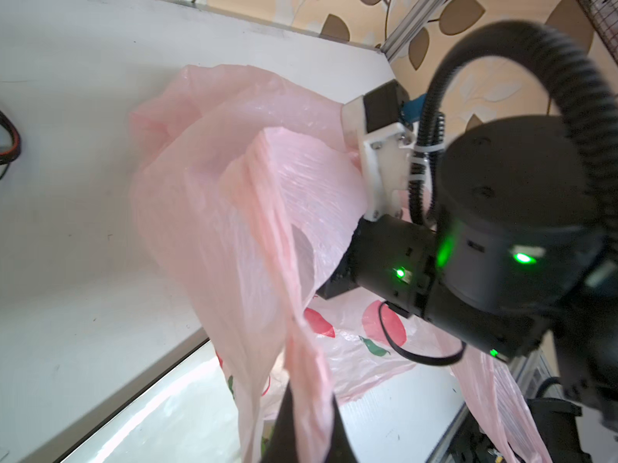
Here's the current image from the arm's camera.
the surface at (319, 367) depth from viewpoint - 8 centimetres
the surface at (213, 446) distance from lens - 24 centimetres
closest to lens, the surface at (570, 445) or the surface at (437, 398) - the surface at (570, 445)
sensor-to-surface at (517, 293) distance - 10 centimetres
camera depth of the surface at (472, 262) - 10 centimetres
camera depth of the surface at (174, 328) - 25 centimetres
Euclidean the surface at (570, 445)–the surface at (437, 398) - 15 centimetres
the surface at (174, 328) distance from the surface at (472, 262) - 26 centimetres
